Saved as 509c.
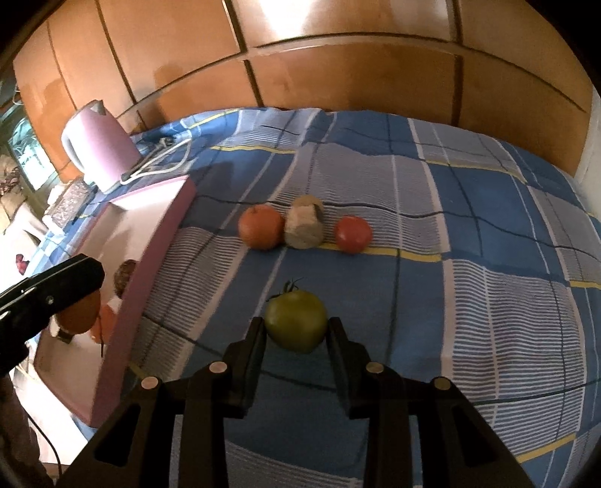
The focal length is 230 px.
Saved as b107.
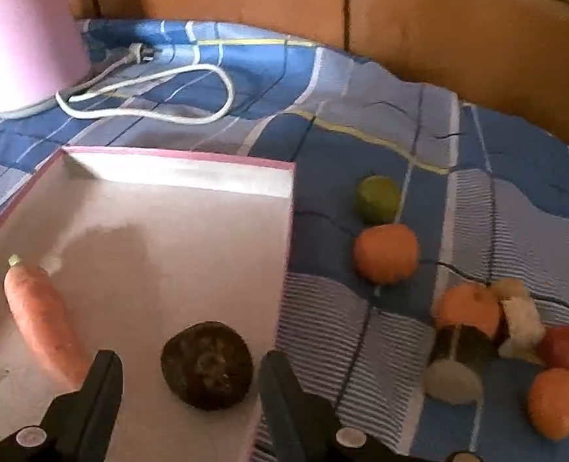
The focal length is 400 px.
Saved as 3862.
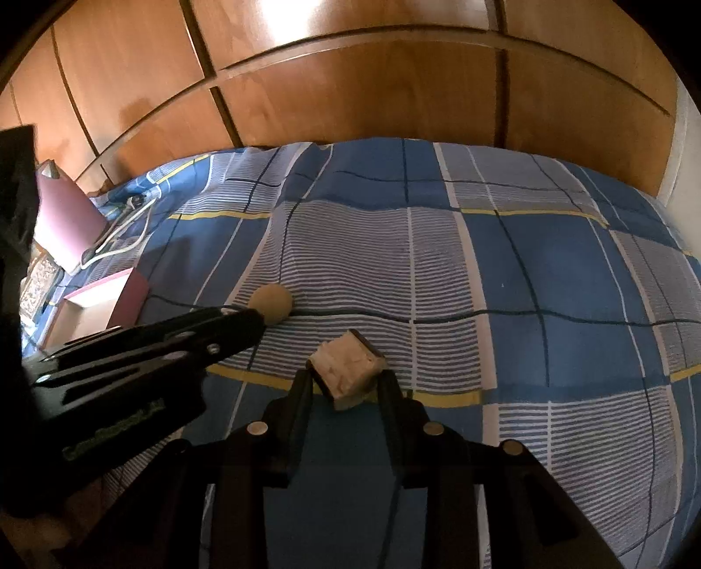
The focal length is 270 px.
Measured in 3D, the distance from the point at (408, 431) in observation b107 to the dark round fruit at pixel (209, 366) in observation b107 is 104 millimeters.
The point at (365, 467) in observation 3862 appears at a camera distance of 108 millimeters.
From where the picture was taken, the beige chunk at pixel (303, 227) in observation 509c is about 172 millimeters away.
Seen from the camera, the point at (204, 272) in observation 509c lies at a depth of 191 millimeters.
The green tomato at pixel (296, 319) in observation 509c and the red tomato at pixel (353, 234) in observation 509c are 88 millimeters apart.
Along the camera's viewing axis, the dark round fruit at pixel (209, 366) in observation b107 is 168 millimeters out.
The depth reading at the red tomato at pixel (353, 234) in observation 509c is 167 millimeters.
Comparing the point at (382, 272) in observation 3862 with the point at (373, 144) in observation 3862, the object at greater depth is the point at (373, 144) in observation 3862.
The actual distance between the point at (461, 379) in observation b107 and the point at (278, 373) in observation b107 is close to 119 millimeters.
